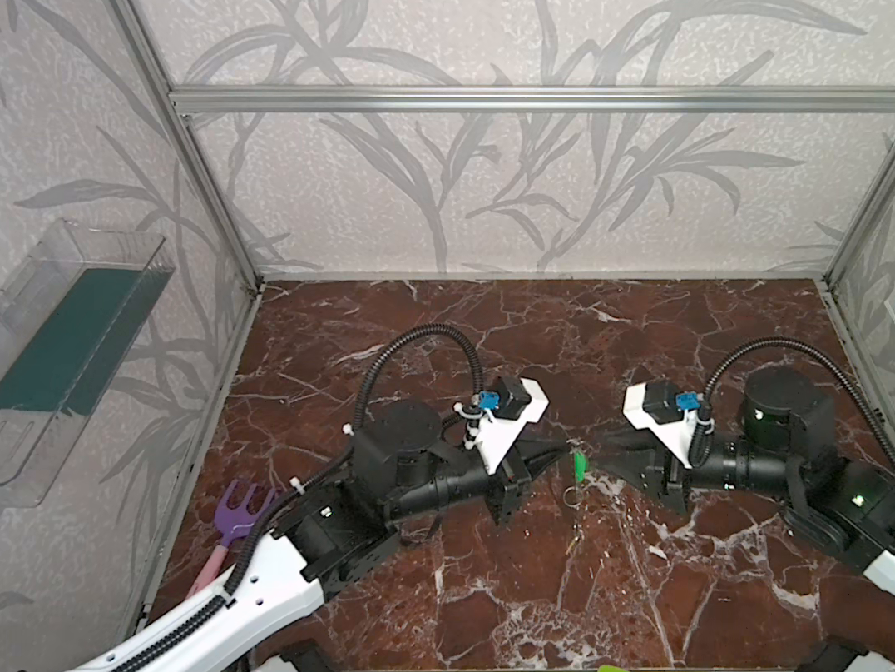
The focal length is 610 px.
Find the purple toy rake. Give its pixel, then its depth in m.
(231, 524), 0.900 m
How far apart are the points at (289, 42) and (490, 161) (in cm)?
36.1
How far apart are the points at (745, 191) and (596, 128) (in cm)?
31.7
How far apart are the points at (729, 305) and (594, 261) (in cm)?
27.9
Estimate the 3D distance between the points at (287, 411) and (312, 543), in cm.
58.2
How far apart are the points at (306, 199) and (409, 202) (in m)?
0.188
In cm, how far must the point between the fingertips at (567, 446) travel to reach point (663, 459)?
10.8
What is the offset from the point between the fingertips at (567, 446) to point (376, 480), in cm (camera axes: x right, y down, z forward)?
-17.0, 0.0, -14.7
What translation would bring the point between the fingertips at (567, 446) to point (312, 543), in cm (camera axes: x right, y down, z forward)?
-22.3, 5.2, -14.6
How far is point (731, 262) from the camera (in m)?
1.273
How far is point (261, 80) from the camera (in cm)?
95.3
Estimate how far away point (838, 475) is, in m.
0.533
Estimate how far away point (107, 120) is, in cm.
85.3
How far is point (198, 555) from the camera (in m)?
0.884
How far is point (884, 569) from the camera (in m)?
0.488
